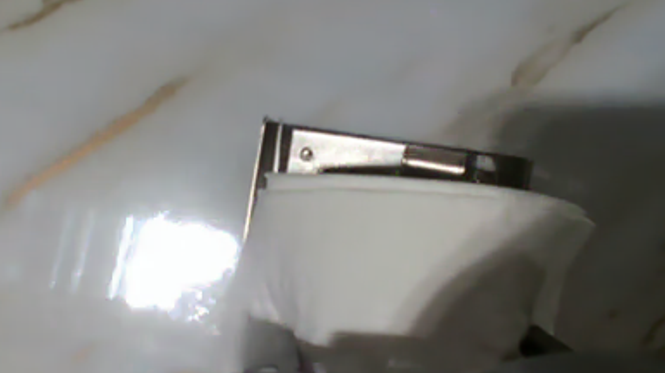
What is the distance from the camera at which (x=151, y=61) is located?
30.7 cm

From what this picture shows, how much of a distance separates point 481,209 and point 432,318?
1.11 inches

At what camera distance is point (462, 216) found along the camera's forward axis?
0.615 ft

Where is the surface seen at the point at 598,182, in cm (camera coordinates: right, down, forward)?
(10.2, -0.2, 30.9)

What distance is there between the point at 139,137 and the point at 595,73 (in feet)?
0.590

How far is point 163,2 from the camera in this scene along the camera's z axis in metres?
0.308

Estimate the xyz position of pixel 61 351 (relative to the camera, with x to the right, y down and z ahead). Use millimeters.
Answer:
(-107, 65, 301)

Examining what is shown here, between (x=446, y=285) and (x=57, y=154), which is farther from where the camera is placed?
(x=57, y=154)

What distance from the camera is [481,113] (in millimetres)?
309

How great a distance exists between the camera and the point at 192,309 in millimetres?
303

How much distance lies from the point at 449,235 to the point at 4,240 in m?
0.196

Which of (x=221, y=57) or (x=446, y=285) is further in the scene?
(x=221, y=57)

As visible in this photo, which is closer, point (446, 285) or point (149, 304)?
point (446, 285)

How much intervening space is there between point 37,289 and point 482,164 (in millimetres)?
180

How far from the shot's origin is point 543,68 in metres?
0.311

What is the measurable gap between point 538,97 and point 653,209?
61 millimetres

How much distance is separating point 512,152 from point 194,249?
5.09 inches

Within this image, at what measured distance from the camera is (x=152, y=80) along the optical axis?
30.7 cm

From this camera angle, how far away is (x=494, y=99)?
30.9cm

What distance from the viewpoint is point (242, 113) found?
307 mm

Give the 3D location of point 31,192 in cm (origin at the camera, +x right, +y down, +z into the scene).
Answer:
(-12.0, 0.2, 30.4)
